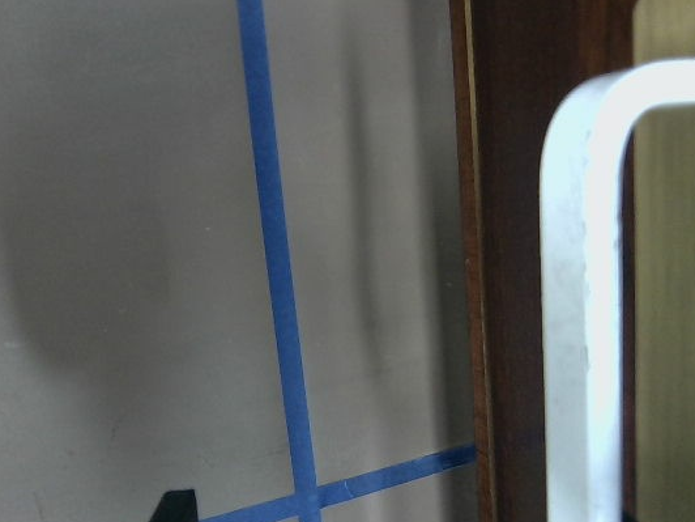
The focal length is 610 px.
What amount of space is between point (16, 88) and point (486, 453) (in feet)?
0.795

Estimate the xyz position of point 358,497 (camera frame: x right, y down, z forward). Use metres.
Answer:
(0.005, 0.106, 0.268)

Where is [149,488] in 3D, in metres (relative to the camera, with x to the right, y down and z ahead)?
(-0.077, 0.089, 0.232)

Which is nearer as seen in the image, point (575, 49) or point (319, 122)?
point (575, 49)

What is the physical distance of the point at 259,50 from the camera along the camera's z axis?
23.6 cm

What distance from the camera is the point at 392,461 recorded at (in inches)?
10.76

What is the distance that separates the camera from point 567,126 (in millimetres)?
124

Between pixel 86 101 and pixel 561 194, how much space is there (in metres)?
0.167

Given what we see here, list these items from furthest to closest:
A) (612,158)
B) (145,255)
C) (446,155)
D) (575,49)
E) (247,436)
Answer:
1. (446,155)
2. (247,436)
3. (145,255)
4. (575,49)
5. (612,158)

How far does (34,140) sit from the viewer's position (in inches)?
8.19

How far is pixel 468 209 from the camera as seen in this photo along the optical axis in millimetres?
270

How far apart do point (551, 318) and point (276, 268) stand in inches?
5.42

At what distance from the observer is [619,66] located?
0.598ft

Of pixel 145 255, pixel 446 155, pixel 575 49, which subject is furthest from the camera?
pixel 446 155

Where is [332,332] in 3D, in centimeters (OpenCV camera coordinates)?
(-0.6, 3.1, 25.7)

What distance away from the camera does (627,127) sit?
0.121m

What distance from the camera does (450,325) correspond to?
0.279 m

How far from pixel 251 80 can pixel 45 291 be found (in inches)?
4.31

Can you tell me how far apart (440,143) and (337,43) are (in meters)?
0.061

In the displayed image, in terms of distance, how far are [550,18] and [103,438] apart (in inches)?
8.60

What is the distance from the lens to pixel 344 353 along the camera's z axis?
260mm

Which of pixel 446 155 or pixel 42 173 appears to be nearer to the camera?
pixel 42 173

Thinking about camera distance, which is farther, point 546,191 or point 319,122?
point 319,122
